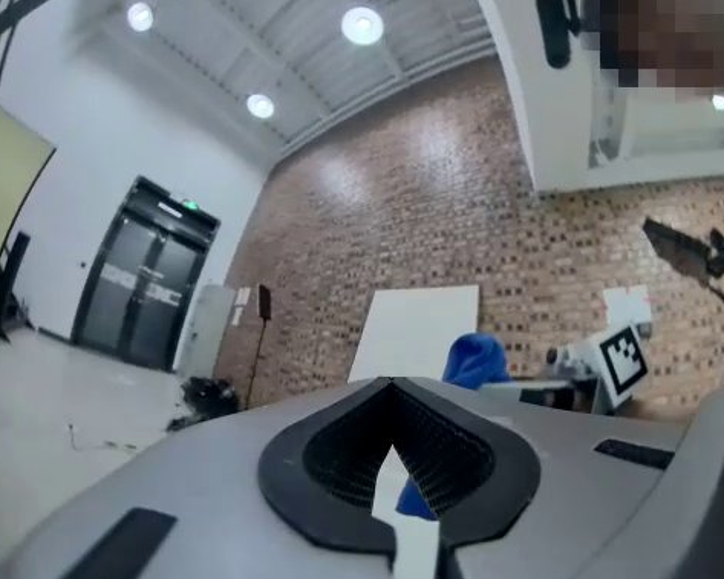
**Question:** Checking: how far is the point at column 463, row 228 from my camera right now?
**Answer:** 1.74m

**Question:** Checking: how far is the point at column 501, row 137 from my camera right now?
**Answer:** 1.73m

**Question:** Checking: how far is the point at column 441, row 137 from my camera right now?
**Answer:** 2.22m

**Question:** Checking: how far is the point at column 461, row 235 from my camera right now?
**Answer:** 1.73m

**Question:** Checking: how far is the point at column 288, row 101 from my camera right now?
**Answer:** 4.22m

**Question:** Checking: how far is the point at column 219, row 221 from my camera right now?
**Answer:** 4.52m

